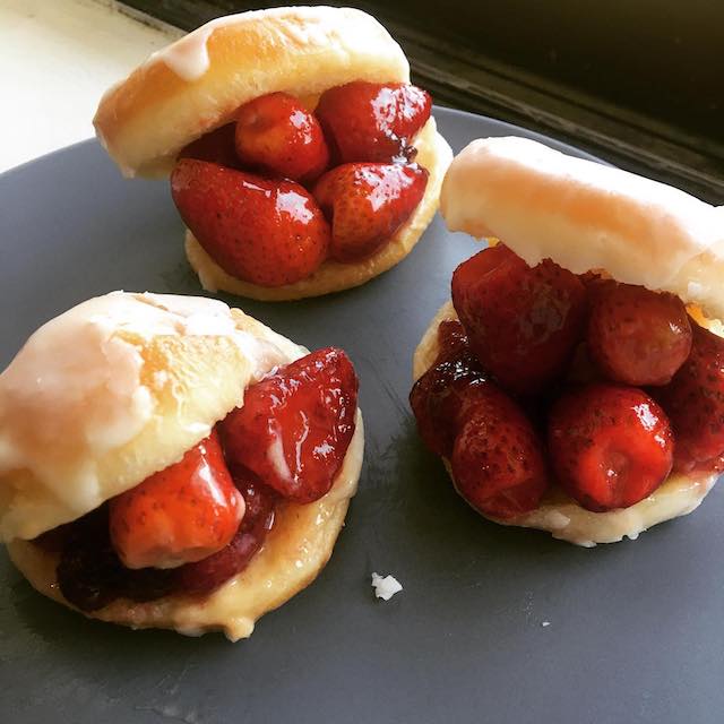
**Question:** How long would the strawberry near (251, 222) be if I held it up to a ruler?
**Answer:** At its longest, the strawberry near (251, 222) measures roughly 4.2 centimeters.

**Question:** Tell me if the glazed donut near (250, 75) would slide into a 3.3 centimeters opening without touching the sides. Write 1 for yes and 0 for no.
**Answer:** 0

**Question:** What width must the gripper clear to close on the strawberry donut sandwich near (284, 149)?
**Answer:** To grasp the strawberry donut sandwich near (284, 149), the gripper must open about 8.4 centimeters.

